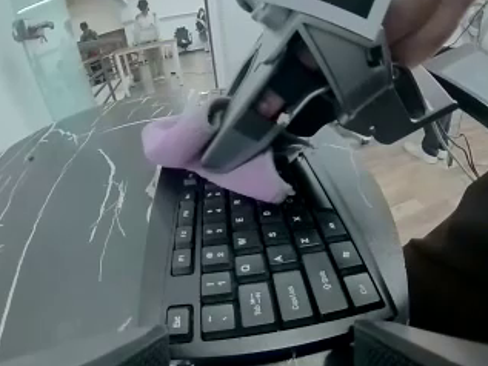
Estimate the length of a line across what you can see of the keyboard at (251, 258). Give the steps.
True size ~ 12.1 cm
Edge pixels: (165, 266), (366, 248)
Size in the image = sqrt((366 - 165)**2 + (266 - 248)**2) = 202 px
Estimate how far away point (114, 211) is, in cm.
19.6
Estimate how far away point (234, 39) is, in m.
1.484
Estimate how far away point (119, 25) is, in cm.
288.3
